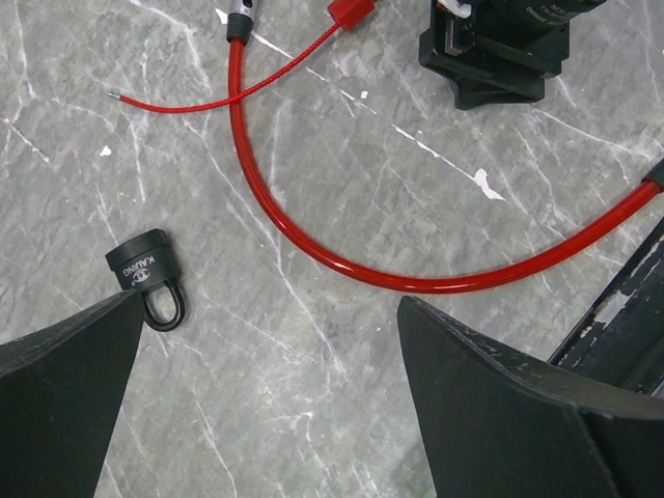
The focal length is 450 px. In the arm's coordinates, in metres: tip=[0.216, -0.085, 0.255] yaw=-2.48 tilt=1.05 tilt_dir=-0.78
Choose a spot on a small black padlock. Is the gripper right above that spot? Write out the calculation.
Small black padlock: pixel (143, 264)
Spot straight below the gripper: (338, 313)
Gap right in the picture ≈ -0.170 m
Gap up in the picture ≈ 0.041 m
Picture right, in the arm's axes = (cos(yaw), sin(yaw)) = (cos(-2.48), sin(-2.48)) = (-0.789, -0.614)
Picture up, in the arm's axes = (-sin(yaw), cos(yaw)) = (0.614, -0.789)
Move = gap right × picture right + gap up × picture up = -0.170 × (-0.789, -0.614) + 0.041 × (0.614, -0.789) = (0.159, 0.072) m
Target = tip + move = (0.216, -0.085) + (0.159, 0.072) = (0.375, -0.013) m
Length of the move = √(0.159² + 0.072²) = 0.175 m
Lined up (within 0.02 m)? 0.175 ≥ 0.02, so no
